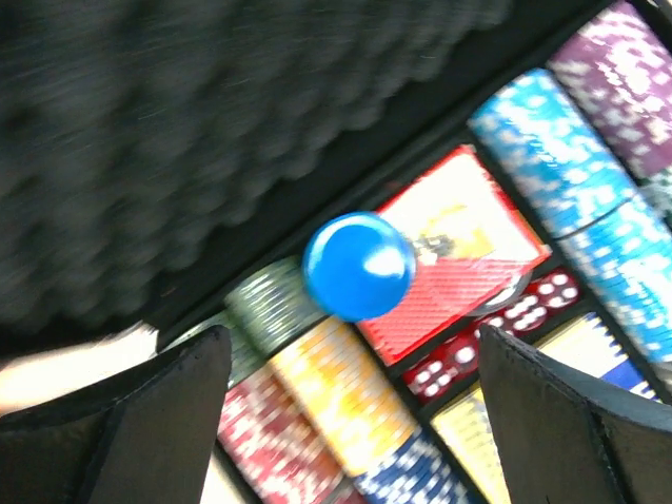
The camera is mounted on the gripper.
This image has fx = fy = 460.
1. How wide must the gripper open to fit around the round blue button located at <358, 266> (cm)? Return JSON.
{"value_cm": 5.0}
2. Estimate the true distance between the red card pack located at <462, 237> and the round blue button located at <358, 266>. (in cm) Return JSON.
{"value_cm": 5.1}
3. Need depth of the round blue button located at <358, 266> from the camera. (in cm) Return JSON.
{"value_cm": 21.2}
